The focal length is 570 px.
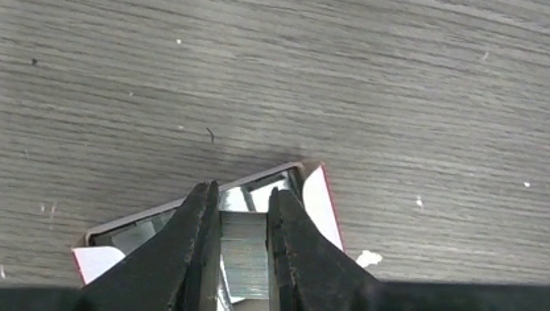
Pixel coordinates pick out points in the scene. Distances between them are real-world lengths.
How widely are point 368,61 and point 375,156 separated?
32 mm

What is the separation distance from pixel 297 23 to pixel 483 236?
10.4 centimetres

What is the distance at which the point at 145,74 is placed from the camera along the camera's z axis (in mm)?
167

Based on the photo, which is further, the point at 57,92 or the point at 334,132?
the point at 334,132

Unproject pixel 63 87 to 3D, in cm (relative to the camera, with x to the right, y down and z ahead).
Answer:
(-6.1, -2.0, 16.1)

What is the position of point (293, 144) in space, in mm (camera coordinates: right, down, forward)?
(6, -4, 184)

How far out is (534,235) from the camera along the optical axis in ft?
0.716

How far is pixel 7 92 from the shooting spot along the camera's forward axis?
0.157 metres

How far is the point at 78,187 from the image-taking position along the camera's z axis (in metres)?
0.166

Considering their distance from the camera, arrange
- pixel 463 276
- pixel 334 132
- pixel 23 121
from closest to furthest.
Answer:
pixel 23 121 < pixel 334 132 < pixel 463 276

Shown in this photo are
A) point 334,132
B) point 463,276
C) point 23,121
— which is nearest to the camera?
point 23,121

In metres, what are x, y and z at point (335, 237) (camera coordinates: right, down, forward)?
(0.019, 0.026, 0.181)

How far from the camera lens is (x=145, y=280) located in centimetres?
8.5

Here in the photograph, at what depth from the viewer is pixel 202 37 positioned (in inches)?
6.71

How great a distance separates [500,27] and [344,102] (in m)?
0.063

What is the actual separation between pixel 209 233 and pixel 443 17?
4.90 inches

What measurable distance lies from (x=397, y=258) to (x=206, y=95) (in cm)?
8.9

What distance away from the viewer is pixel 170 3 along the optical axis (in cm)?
16.6

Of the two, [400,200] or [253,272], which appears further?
[400,200]

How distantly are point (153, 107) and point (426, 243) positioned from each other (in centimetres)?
10.7

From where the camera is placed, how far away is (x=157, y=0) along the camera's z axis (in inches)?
6.49

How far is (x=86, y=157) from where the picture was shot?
0.166m
